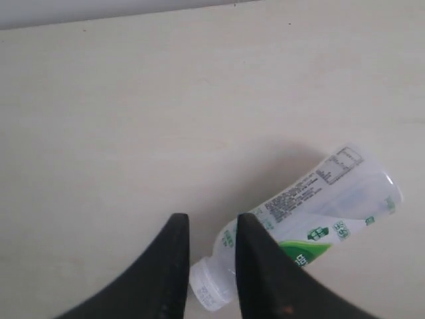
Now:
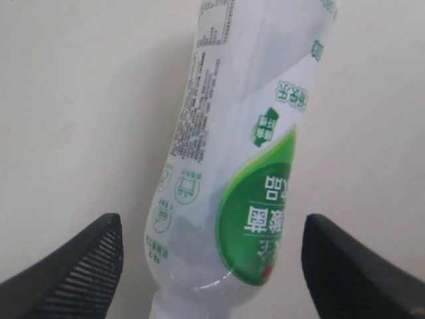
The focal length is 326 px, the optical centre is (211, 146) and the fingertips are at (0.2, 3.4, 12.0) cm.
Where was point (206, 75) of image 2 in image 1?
[310, 189]
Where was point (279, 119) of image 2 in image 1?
[327, 236]
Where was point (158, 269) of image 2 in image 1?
[220, 248]
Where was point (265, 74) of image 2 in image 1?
[334, 212]
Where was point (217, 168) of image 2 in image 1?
[282, 231]
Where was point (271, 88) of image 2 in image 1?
[334, 220]
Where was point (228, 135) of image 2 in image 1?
[298, 223]
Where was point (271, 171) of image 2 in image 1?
[305, 253]
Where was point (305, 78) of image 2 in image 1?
[354, 228]
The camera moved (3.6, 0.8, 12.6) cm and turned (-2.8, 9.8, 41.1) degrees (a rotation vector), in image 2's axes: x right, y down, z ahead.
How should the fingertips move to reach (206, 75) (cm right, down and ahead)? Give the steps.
Match in image 1: (310, 189)
Lens distortion: small
Without the rotation = (310, 189) rotated by (2.8, -9.8, -41.1) degrees = (254, 119)
Parallax in x = 254 - 206 = 48 px
Pixels from centre = 254 - 211 = 43 px
Depth = (focal length * move right - pixels from centre * move ahead) / parallax = (326 * 3.6 - 43 * 12.6) / 48 = (1173.6 - 541.8) / 48 = 631.8 / 48 = 13.2 cm
Right of the camera = (x - centre x) * depth / focal length = (206 - 211) * 13.2 / 326 = -0.2 cm
Down from the camera = (y - centre y) * depth / focal length = (75 - 146) * 13.2 / 326 = -2.9 cm
Offset = (right, down, depth) - fingertips = (-0.2, -2.9, 13.2) - (0.2, 3.4, 12.0) = (-0.4, -6.3, 1.2) cm
Between the fingers? no
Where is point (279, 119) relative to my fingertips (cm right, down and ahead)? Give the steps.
Match in image 1: (327, 236)
Lens distortion: small
Without the rotation = (327, 236) rotated by (2.8, -9.8, -41.1) degrees = (294, 142)
Parallax in y = 142 - 119 = 23 px
Pixels from centre = 142 - 146 = -4 px
Depth = (focal length * move down - pixels from centre * move ahead) / parallax = (326 * 0.8 - (-4) * 12.6) / 23 = (260.8 - (-50.4)) / 23 = 311.2 / 23 = 13.5 cm
Right of the camera = (x - centre x) * depth / focal length = (279 - 211) * 13.5 / 326 = 2.8 cm
Down from the camera = (y - centre y) * depth / focal length = (119 - 146) * 13.5 / 326 = -1.1 cm
Offset = (right, down, depth) - fingertips = (2.8, -1.1, 13.5) - (0.2, 3.4, 12.0) = (2.6, -4.5, 1.5) cm
Between the fingers? no
